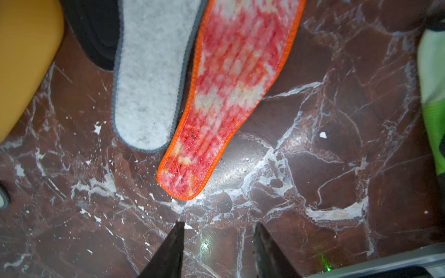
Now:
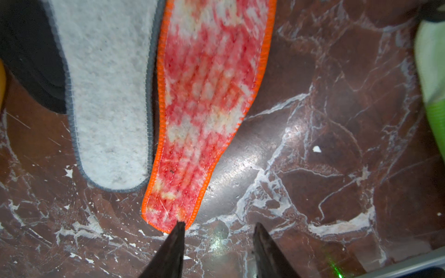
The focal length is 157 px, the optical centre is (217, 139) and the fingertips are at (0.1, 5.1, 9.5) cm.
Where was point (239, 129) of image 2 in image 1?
[258, 105]
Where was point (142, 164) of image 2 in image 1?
[166, 128]
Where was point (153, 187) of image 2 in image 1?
[172, 150]
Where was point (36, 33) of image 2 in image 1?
out of view
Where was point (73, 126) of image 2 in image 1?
[116, 81]
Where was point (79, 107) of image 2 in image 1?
[125, 65]
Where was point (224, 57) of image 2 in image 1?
[255, 38]
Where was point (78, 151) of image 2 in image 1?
[115, 106]
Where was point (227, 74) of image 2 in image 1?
[255, 54]
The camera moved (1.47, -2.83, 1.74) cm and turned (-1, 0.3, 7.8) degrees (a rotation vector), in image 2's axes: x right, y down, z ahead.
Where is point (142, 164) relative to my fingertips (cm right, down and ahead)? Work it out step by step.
In image 1: (166, 128)
Lens distortion: small
With the camera's turn undone = (166, 128) rotated by (1, -0.3, -7.8) degrees = (164, 132)
Shift in y = 132 - 164 = -32 px
Pixels from centre = 132 - 139 = -7 px
Depth = (focal length × move down - pixels from centre × move ahead) / shift = (157 × (-2.83) - (-7) × 1.74) / (-32) = (-444.31 - (-12.18)) / (-32) = -432.13 / (-32) = 13.5 cm
Right of the camera ≈ -6.5 cm
Down from the camera ≈ 2.0 cm
Offset = (right, down, depth) - fingertips = (-6.5, 2.0, 13.5) - (0.1, 5.1, 9.5) = (-6.6, -3.1, 4.0) cm
Between the fingers? no
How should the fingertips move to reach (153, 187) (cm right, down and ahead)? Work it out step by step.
In image 1: (172, 150)
Lens distortion: small, but non-square pixels can throw off triangulation
Depth by eye ≈ 15.1 cm
Right of the camera ≈ -6.1 cm
Down from the camera ≈ 4.3 cm
Offset = (right, down, depth) - fingertips = (-6.1, 4.3, 15.1) - (0.1, 5.1, 9.5) = (-6.2, -0.8, 5.6) cm
Between the fingers? no
